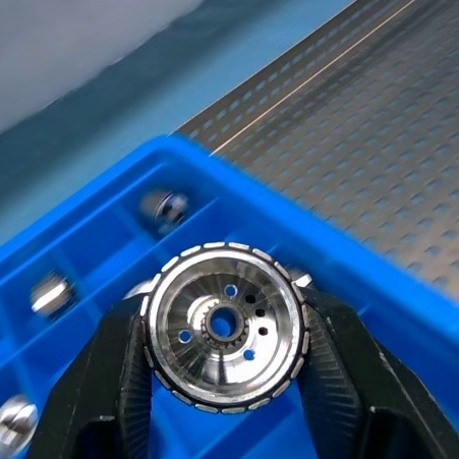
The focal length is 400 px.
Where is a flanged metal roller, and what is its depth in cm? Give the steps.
Position in the image: (222, 307)
Edge pixels: (207, 243), (240, 411)
Apparent span = sqrt((240 - 207)^2 + (411 - 243)^2) = 171 px
Physical span: about 3.8 cm
Distance = focal length * physical span / apparent span = 400 * 3.8 / 171 = 8.9 cm
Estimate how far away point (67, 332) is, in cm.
23.8
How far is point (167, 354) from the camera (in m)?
0.09
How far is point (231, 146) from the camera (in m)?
0.40
